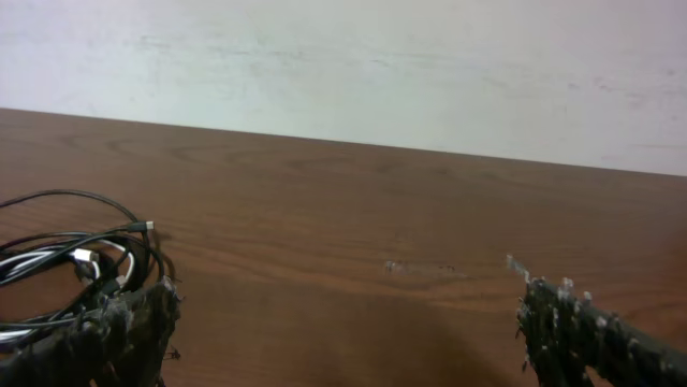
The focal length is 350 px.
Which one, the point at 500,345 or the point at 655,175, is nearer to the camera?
the point at 500,345

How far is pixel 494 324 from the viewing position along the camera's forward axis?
0.991ft

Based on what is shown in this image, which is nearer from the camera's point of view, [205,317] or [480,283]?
[205,317]

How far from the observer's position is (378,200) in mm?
465

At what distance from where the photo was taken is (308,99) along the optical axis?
1.955 feet

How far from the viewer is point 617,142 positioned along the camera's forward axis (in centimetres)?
56.4

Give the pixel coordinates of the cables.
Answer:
(85, 256)

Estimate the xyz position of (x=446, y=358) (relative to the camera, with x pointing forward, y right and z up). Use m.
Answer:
(0.272, 0.083, -0.130)

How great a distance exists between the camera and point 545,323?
8.0cm

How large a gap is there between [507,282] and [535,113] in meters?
0.338

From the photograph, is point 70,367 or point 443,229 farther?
point 443,229

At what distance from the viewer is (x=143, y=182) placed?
1.546 ft

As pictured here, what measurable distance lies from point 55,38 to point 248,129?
0.365 metres

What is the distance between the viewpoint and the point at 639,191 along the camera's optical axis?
0.526 m

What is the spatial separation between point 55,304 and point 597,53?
721mm

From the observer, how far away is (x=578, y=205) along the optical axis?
1.570 feet

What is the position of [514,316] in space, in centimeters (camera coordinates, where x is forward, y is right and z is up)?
(31.0, 15.6, -11.2)

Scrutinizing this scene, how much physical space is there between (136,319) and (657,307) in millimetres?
433
